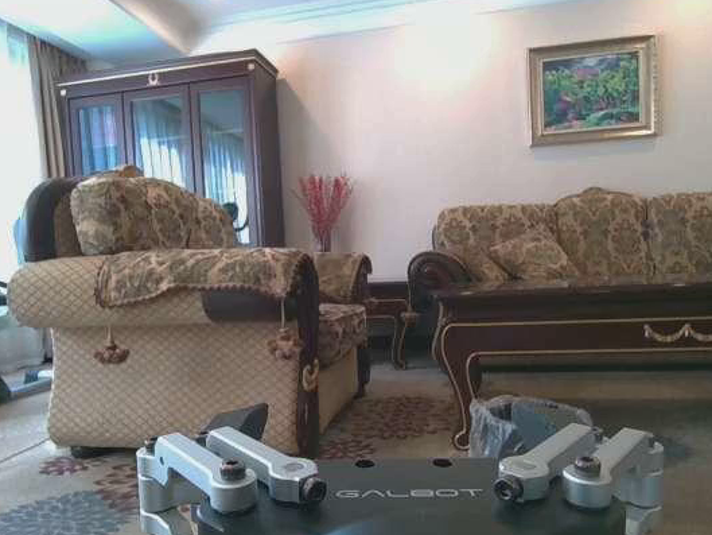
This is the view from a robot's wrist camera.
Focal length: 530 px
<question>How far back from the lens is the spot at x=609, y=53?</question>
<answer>3352 millimeters</answer>
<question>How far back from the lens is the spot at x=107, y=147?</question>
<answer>3741 millimeters</answer>
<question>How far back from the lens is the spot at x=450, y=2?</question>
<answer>3582 millimeters</answer>
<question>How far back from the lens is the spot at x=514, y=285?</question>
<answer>1819 millimeters</answer>
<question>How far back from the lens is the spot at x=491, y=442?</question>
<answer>1053 millimeters</answer>
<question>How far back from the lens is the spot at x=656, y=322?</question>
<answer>1493 millimeters</answer>
